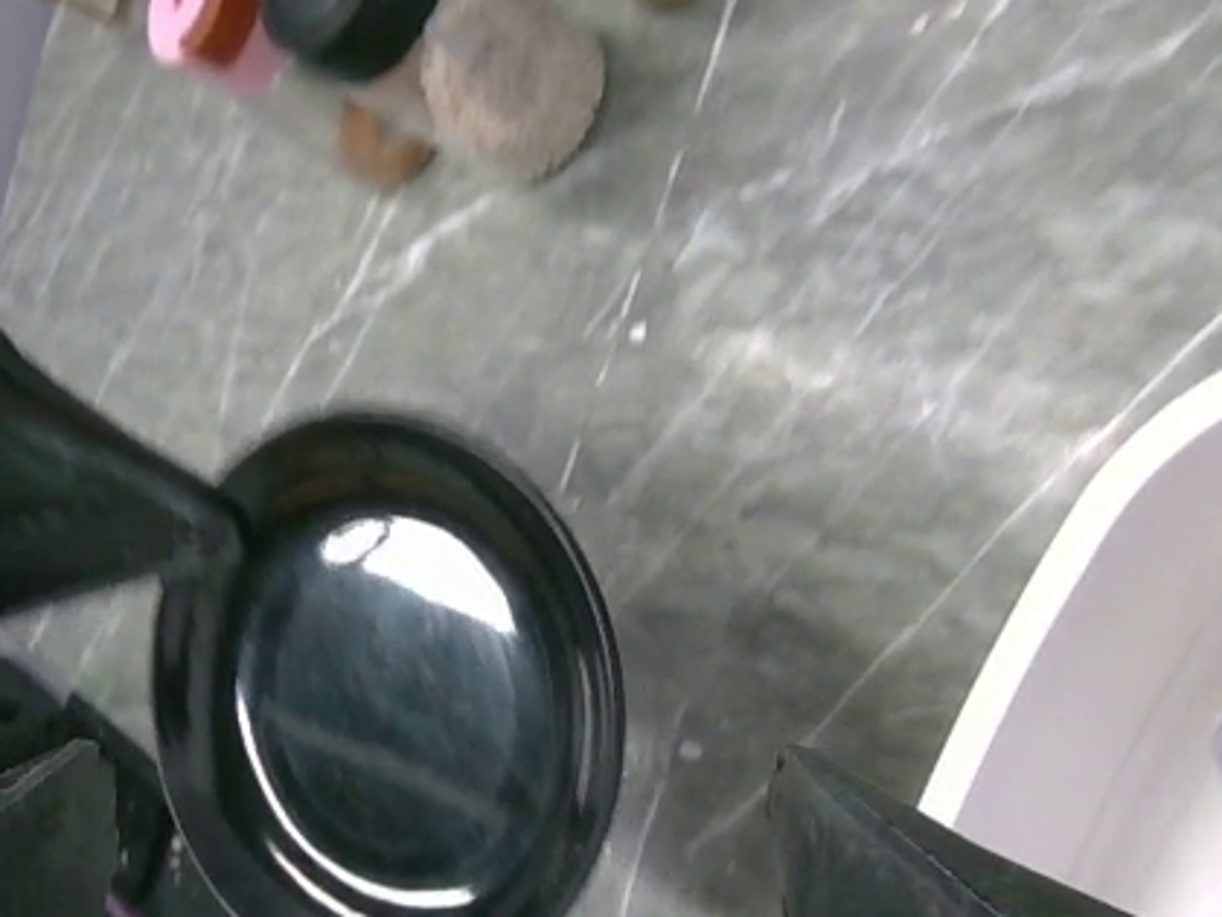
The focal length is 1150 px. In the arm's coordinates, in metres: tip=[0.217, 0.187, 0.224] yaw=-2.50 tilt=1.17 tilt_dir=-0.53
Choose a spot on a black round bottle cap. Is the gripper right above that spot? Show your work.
Black round bottle cap: at (347, 7)
Going straight down, the gripper lands at: (1000, 778)
Error right in the picture ≈ -0.134 m
Error up in the picture ≈ 0.227 m
Picture right, in the arm's axes = (cos(yaw), sin(yaw)) = (cos(-2.50), sin(-2.50)) = (-0.801, -0.598)
Picture up, in the arm's axes = (-sin(yaw), cos(yaw)) = (0.598, -0.801)
Move = error right × picture right + error up × picture up = -0.134 × (-0.801, -0.598) + 0.227 × (0.598, -0.801) = (0.243, -0.102) m
New position = tip + move = (0.217, 0.187) + (0.243, -0.102) = (0.460, 0.085) m
Length of the move = √(0.243² + (-0.102)²) = 0.264 m
Lined up (within 0.02 m)? 0.264 ≥ 0.02, so no
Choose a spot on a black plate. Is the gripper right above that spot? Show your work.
Black plate: at (391, 691)
Going straight down, the gripper lands at: (1000, 778)
Error right in the picture ≈ -0.114 m
Error up in the picture ≈ 0.023 m
Picture right, in the arm's axes = (cos(yaw), sin(yaw)) = (cos(-2.50), sin(-2.50)) = (-0.801, -0.598)
Picture up, in the arm's axes = (-sin(yaw), cos(yaw)) = (0.598, -0.801)
Move = error right × picture right + error up × picture up = -0.114 × (-0.801, -0.598) + 0.023 × (0.598, -0.801) = (0.105, 0.050) m
New position = tip + move = (0.217, 0.187) + (0.105, 0.050) = (0.322, 0.237) m
Length of the move = √(0.105² + 0.050²) = 0.116 m
Lined up (within 0.02 m)? 0.116 ≥ 0.02, so no
